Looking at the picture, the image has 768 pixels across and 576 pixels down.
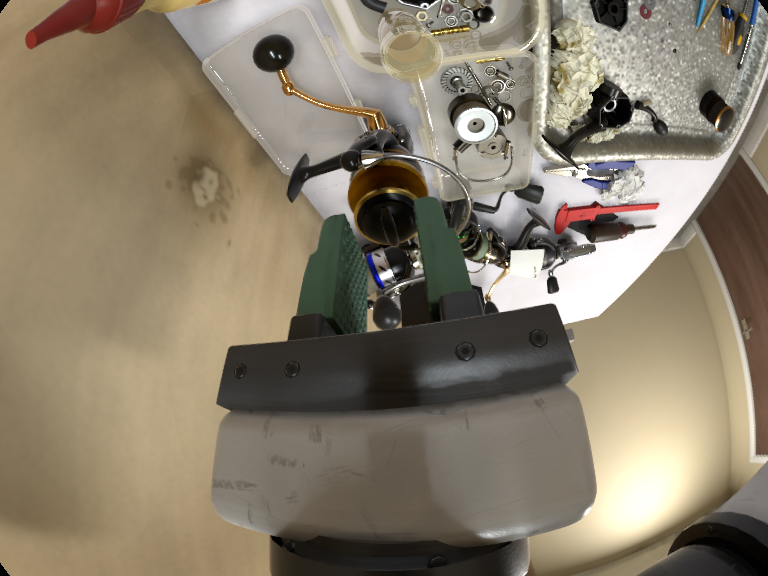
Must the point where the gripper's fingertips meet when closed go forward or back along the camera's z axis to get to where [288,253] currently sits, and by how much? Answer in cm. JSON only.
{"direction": "forward", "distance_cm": 9.5}

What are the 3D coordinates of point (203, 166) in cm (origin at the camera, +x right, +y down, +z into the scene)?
(-11.0, -7.4, 13.8)

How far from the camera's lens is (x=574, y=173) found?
0.227m

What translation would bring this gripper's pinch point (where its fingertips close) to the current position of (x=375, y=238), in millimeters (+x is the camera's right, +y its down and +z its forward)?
(-6, -1, 11)

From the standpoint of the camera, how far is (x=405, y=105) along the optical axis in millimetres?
183

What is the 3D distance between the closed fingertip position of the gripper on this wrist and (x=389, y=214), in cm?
1.1

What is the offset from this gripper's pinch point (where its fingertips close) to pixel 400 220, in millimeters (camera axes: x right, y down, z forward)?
(6, -8, 2)

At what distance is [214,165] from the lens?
0.147 metres

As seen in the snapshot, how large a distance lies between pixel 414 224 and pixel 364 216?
0.024 metres

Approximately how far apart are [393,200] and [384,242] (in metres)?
0.024

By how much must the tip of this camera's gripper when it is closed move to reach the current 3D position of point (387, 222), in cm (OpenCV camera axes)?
(0.0, -0.6, -0.3)

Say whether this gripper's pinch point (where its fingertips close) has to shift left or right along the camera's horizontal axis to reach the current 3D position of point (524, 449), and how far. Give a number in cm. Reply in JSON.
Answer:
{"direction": "right", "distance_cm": 2.5}

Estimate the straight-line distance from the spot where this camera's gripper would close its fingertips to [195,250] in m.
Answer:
0.104

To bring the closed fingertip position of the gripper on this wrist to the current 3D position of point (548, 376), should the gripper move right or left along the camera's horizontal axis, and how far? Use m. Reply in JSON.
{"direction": "right", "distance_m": 0.034}

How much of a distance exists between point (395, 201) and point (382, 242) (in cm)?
2.4

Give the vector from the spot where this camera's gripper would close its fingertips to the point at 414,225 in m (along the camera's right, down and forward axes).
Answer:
(0.013, -0.007, 0.006)

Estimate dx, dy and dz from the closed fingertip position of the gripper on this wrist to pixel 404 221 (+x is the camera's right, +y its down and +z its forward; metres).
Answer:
(0.008, -0.008, 0.002)

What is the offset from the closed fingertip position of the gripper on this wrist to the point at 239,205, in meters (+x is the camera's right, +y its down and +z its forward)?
(-0.100, -0.033, 0.041)

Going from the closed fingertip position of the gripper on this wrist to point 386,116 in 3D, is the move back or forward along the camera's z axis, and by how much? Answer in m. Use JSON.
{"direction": "forward", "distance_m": 0.063}

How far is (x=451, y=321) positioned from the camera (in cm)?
6.7
